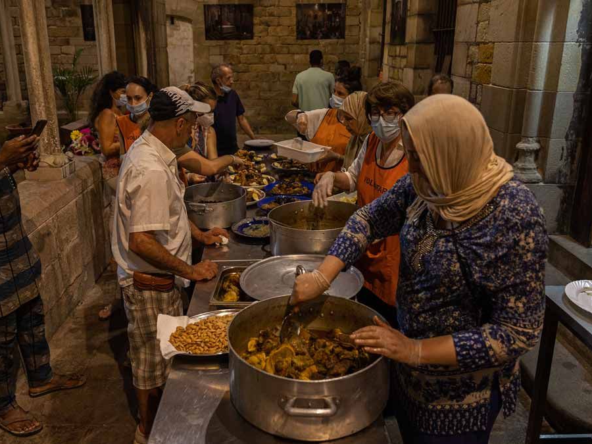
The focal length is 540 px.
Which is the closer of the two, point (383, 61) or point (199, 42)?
point (383, 61)

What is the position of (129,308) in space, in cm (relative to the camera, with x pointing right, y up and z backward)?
(-82, -43, -261)

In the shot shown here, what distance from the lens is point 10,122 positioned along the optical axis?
10.7 meters

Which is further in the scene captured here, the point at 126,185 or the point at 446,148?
the point at 126,185

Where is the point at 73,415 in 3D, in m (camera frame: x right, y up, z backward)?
(-1.41, -1.22, -3.34)

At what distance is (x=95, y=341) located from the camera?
4161 millimetres

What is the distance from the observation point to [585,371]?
359cm

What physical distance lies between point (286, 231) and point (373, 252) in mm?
453

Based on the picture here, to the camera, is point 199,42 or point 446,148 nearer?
point 446,148

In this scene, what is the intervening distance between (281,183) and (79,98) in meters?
8.13

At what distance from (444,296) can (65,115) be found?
1013cm

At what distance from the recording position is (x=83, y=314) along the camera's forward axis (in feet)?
14.9

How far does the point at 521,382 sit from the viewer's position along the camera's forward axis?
361 centimetres

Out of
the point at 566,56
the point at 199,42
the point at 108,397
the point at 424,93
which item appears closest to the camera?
the point at 108,397

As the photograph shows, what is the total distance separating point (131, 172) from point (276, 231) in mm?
744

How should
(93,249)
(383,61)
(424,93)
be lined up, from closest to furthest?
(93,249) → (424,93) → (383,61)

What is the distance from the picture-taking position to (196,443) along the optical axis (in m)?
1.60

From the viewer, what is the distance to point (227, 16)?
45.4ft

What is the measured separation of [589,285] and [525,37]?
105 inches

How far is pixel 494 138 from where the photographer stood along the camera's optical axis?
492 centimetres

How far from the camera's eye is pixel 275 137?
14060 mm

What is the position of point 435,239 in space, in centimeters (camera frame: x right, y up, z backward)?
(39, -5, -153)

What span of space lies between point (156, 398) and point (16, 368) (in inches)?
54.1
